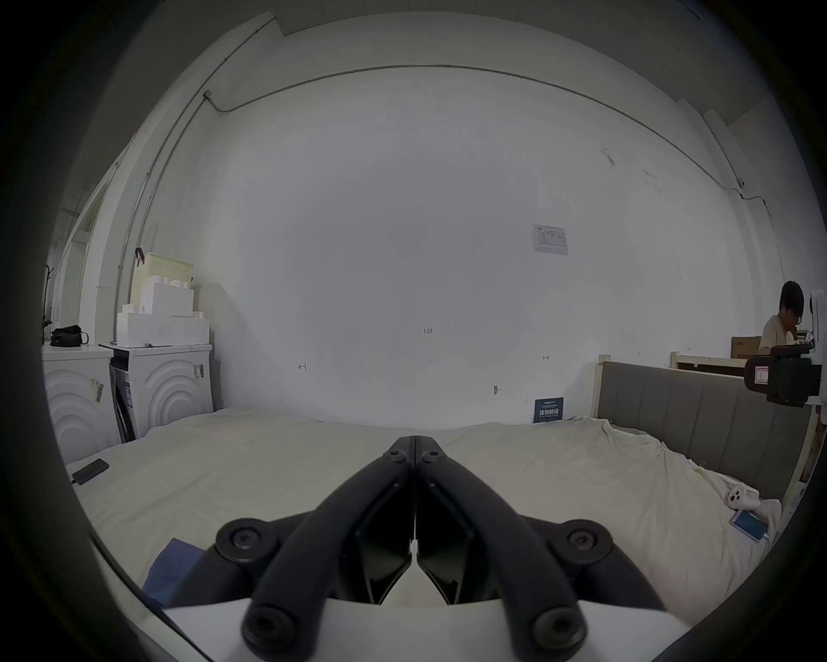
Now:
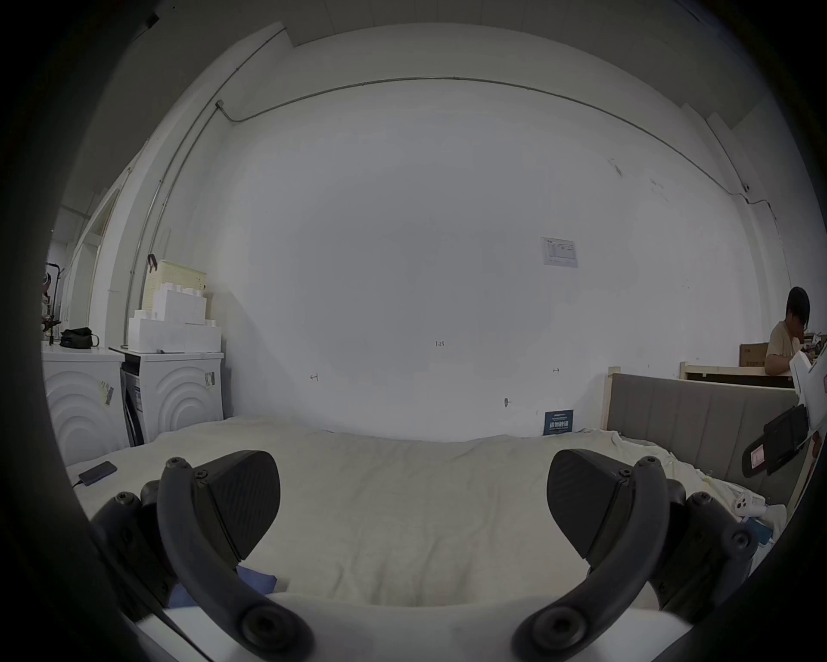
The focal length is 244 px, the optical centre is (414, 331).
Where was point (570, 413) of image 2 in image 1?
[560, 400]
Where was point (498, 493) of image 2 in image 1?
[488, 481]
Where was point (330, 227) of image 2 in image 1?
[317, 214]
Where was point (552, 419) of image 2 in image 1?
[542, 407]
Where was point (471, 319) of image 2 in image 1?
[460, 305]
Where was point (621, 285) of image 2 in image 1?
[612, 273]
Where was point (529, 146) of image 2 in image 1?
[520, 133]
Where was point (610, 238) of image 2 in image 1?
[601, 226]
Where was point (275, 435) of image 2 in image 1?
[264, 426]
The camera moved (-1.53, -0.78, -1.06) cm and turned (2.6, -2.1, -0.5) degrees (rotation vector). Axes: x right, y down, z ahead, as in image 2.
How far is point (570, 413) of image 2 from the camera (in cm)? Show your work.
Same point in image 1: (560, 400)
Lens distortion: too large to triangulate
Estimated depth ≈ 108.3 cm
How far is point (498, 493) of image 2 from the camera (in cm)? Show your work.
Same point in image 1: (488, 481)
Lens distortion: too large to triangulate
Estimated depth ≈ 58.5 cm
